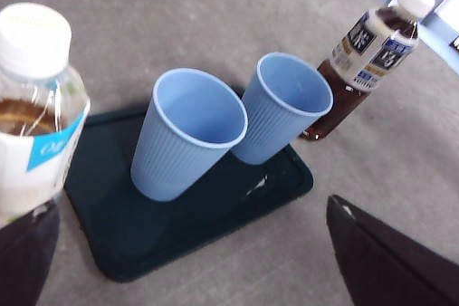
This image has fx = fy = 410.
### How far from the tips of my gripper is the jasmine bottle @ (11, 129), in millimetres? Just the number.
105

